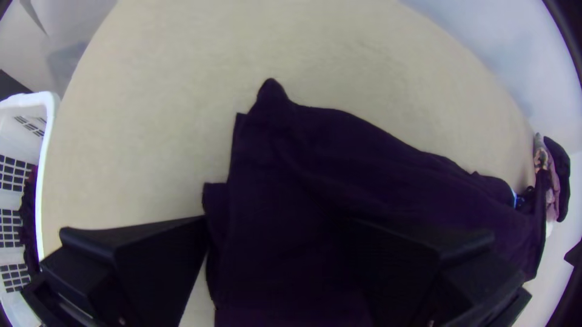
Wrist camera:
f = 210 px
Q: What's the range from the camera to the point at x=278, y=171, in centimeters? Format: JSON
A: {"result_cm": 11.3}
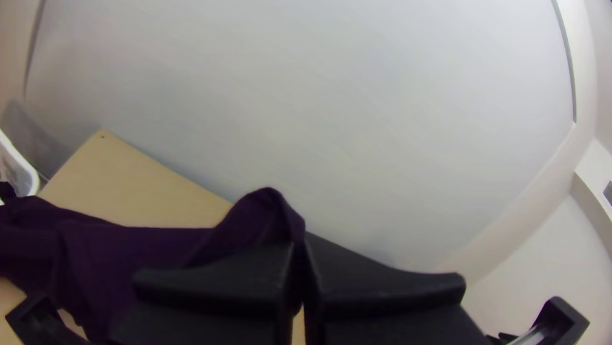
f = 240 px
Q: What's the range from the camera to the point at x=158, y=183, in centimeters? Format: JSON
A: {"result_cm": 45.9}
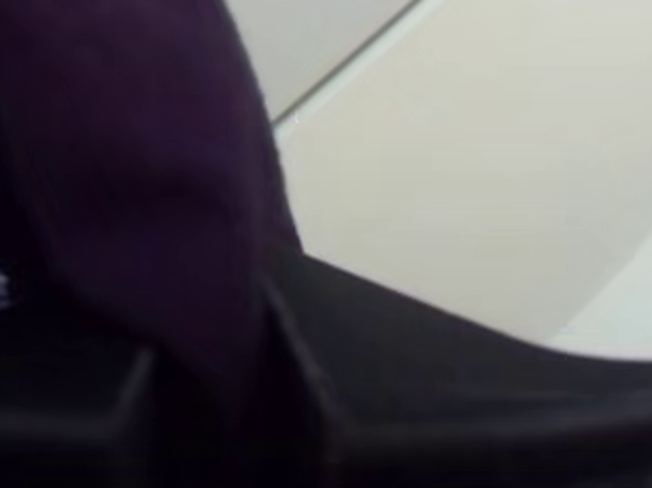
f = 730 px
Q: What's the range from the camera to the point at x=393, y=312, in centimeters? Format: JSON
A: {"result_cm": 7.0}
